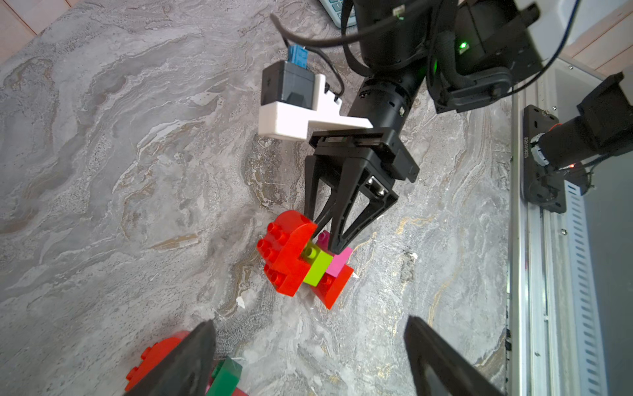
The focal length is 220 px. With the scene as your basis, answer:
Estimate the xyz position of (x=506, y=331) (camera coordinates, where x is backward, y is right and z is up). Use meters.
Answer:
(-0.287, 0.254, -0.156)

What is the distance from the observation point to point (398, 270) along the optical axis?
283mm

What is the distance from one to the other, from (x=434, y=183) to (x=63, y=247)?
455 mm

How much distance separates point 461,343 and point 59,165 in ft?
1.650

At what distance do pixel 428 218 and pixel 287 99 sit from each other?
26.2cm

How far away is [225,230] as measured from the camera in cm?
25.8

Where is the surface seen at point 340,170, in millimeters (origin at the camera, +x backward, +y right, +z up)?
(-218, 29, 29)

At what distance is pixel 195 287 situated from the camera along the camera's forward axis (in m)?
0.235

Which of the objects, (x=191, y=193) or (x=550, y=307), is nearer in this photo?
(x=191, y=193)

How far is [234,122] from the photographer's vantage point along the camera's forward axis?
0.987 feet

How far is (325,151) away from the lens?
20.6 centimetres

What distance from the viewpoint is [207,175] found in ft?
0.894

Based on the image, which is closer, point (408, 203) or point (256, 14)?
point (408, 203)

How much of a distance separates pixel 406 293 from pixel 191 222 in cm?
27.0

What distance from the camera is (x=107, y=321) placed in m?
0.213

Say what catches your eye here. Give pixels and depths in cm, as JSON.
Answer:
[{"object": "arm base plate", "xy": [530, 135], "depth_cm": 39.4}]

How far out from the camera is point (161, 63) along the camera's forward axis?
306 mm

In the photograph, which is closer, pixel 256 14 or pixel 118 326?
pixel 118 326
